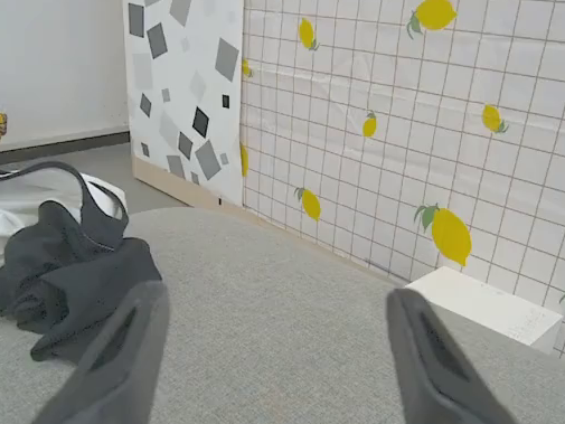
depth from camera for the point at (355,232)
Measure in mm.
1153
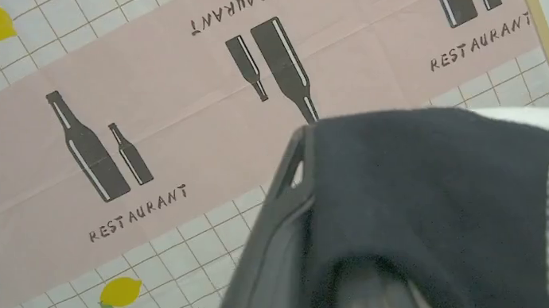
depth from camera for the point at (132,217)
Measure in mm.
631
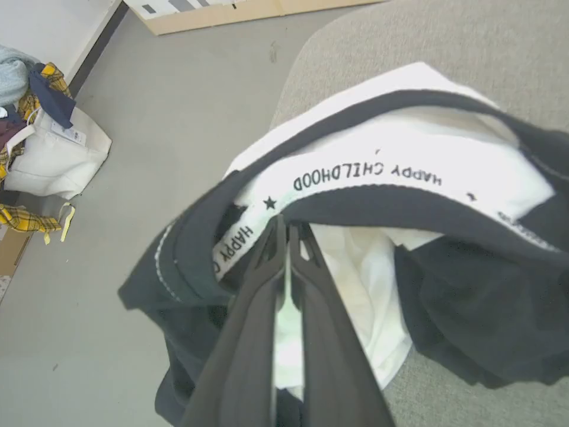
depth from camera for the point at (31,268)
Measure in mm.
1003
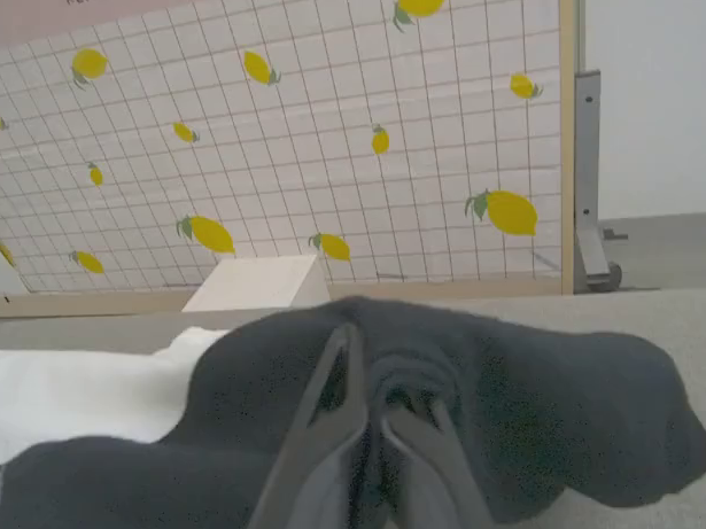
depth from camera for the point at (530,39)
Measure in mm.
817
